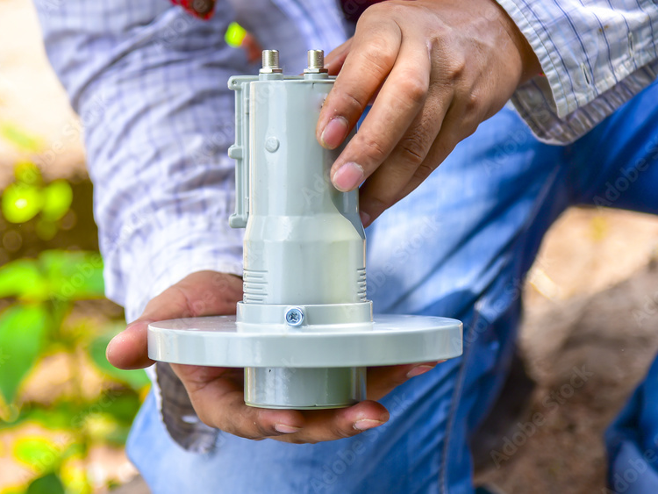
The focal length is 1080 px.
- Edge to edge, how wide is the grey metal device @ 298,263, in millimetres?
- Approx. 159 mm.
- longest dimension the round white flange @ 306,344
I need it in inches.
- Approx. 6 in.
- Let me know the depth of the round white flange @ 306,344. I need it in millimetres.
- Approx. 519 mm.
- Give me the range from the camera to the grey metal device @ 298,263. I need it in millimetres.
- Approx. 553 mm.
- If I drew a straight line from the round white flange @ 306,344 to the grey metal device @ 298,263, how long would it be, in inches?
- Approx. 2 in.
